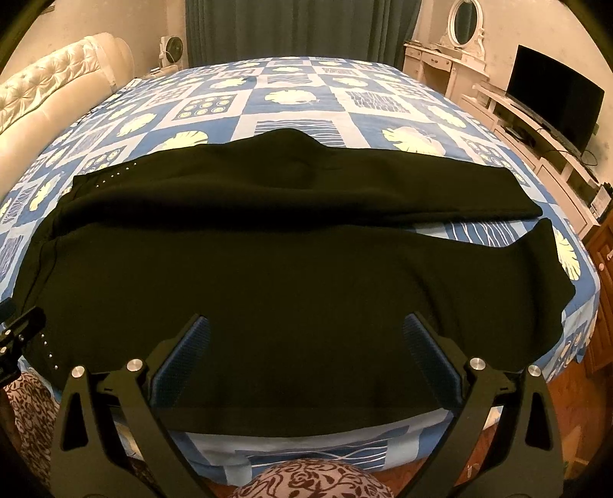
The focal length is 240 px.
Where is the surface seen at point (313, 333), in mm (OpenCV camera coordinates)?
(5, 63, 167)

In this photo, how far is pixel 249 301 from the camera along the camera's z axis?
180 mm

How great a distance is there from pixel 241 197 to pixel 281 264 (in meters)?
0.08

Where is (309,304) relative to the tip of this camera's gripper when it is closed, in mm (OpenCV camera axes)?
(0, 7, 52)

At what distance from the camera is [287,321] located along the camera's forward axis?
17.2cm

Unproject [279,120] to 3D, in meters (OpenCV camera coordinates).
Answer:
(-0.054, -0.251, 0.413)

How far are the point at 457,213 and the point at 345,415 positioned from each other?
25.3cm

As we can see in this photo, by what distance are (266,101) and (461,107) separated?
6.577 feet

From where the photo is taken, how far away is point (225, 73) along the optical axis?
0.80 meters

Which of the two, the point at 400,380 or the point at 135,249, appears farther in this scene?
the point at 135,249

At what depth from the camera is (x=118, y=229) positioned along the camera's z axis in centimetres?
21.7

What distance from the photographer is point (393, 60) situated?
2.27 m

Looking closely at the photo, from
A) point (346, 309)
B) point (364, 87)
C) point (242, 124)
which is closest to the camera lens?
point (346, 309)

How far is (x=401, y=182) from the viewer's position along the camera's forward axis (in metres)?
0.27

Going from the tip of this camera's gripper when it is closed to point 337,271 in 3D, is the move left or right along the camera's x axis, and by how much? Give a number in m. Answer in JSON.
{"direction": "right", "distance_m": 0.024}

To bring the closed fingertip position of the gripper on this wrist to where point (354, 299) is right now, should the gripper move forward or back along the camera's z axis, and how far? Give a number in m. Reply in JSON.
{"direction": "forward", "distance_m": 0.055}

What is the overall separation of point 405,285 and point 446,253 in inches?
2.71

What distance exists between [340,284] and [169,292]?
148 mm

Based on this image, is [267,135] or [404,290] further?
[267,135]

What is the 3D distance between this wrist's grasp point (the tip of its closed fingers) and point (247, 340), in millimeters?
64

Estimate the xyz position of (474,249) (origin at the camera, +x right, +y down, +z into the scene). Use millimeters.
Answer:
(196, 1, 226)

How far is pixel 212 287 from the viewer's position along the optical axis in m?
0.19

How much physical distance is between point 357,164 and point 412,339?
0.25m

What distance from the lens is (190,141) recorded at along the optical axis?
14.25 inches

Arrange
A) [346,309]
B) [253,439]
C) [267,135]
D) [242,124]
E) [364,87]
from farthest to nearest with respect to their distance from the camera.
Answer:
[364,87] → [242,124] → [267,135] → [346,309] → [253,439]

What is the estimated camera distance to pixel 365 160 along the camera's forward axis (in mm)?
301

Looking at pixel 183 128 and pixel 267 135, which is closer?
pixel 267 135
